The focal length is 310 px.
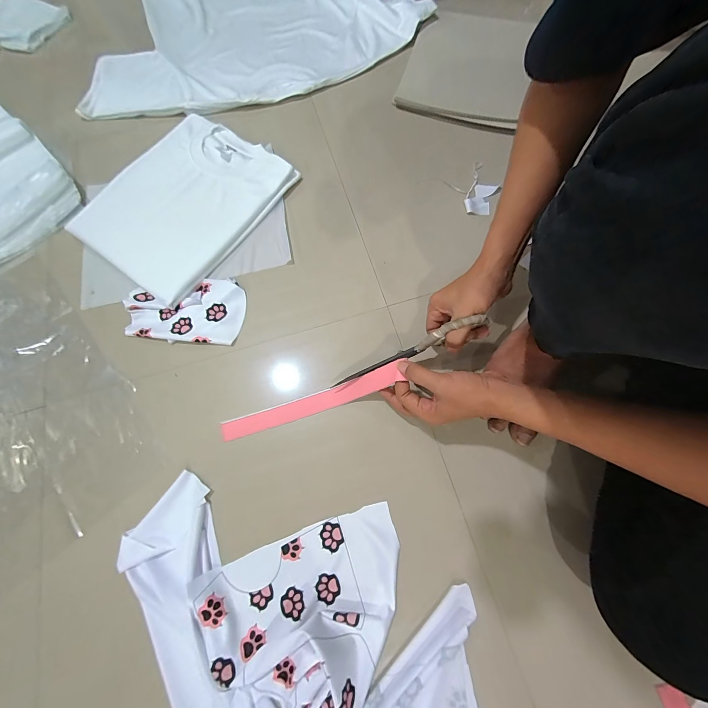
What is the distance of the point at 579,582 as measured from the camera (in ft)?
1.310

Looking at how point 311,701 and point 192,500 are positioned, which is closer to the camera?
point 311,701

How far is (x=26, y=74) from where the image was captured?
1085 millimetres

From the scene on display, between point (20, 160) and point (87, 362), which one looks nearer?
point (87, 362)

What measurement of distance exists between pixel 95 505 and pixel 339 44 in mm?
1103

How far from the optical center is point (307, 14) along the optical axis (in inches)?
31.70

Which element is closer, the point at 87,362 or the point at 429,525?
the point at 429,525

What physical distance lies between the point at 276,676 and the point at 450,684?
0.695ft

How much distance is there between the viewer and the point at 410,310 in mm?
539

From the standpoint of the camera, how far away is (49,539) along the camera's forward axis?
0.450 m

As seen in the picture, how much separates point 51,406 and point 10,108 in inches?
54.88

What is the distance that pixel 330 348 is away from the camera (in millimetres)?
527

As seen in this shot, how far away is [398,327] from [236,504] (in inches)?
14.73

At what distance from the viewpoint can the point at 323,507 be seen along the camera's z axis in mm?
445

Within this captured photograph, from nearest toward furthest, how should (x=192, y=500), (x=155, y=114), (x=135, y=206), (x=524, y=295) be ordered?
(x=192, y=500), (x=524, y=295), (x=135, y=206), (x=155, y=114)

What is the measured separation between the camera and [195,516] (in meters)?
0.439

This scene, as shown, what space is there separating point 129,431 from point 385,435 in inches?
16.10

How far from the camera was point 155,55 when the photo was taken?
733mm

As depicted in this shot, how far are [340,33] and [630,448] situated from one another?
105.7cm

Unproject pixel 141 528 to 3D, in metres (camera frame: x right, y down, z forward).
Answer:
(-0.303, 0.248, 0.437)

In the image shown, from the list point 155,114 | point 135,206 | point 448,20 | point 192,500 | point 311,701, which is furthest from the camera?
point 448,20

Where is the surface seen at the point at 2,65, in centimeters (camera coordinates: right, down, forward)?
(-118.5, -97.3, 103.6)

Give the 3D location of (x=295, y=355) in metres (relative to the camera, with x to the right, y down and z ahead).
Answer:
(-0.100, 0.003, 0.521)
